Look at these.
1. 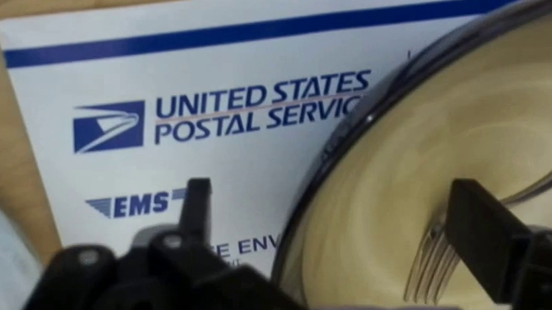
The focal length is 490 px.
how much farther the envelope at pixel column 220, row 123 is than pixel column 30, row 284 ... 3.6 cm
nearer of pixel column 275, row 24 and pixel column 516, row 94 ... pixel column 275, row 24
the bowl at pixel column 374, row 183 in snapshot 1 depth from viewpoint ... 21.3 cm
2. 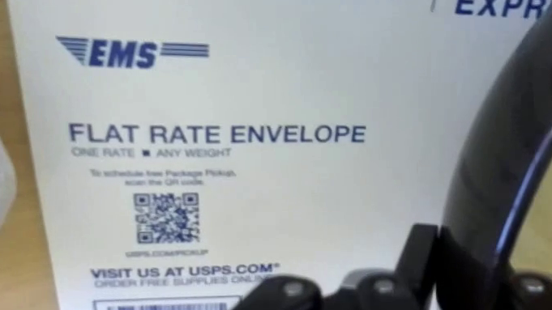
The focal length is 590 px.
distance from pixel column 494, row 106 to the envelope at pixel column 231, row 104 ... 12.0 cm
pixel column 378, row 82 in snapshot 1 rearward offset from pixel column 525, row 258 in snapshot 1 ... 7.4 cm
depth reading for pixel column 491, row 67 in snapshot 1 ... 19.0 cm
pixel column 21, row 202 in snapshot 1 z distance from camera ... 19.0 cm
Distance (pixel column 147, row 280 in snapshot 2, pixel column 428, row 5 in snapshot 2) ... 16.8 cm
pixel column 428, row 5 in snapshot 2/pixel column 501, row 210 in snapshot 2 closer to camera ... pixel column 501, row 210 in snapshot 2
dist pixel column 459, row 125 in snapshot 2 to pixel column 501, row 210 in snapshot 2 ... 12.6 cm
